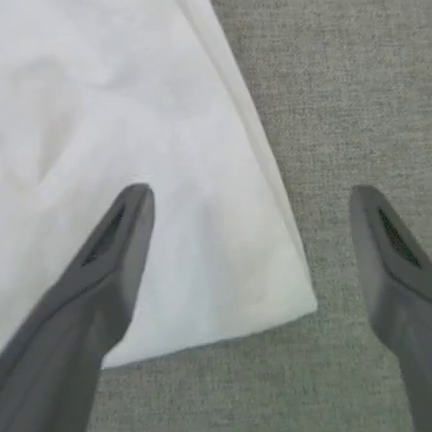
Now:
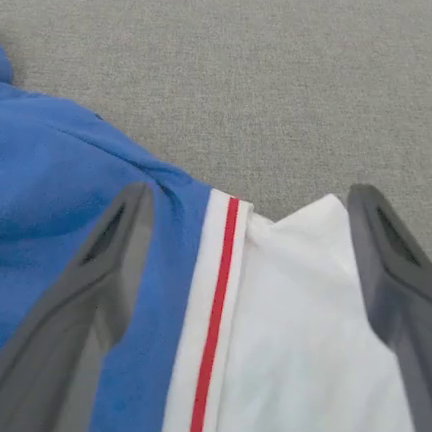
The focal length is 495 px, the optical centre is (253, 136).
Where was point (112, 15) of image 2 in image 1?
out of view
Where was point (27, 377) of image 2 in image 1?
on the gripper
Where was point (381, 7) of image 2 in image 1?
out of view
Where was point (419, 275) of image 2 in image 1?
on the gripper
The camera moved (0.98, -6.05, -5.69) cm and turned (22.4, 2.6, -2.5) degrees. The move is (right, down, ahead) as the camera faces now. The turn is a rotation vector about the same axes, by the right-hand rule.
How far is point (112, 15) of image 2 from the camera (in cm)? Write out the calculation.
Same point in image 1: out of view, so can't triangulate
Estimated depth ≈ 34.1 cm
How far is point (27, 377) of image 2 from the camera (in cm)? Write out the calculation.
Same point in image 1: it moves with the camera, so can't triangulate
Estimated depth ≈ 6.4 cm
